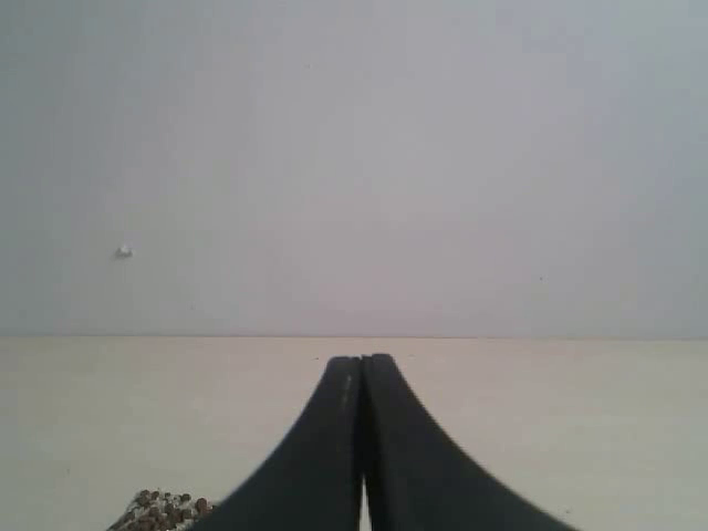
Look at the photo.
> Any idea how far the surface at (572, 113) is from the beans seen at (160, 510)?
55.9cm.
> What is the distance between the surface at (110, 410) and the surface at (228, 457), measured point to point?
17.4cm.
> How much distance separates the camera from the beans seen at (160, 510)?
44.0cm.
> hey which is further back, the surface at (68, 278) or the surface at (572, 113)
The surface at (68, 278).
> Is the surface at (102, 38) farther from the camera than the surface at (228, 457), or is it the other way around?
The surface at (102, 38).
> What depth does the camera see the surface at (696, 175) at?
60.4cm.
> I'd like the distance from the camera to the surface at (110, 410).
59.5cm.
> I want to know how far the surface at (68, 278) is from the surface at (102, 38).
33.2cm.
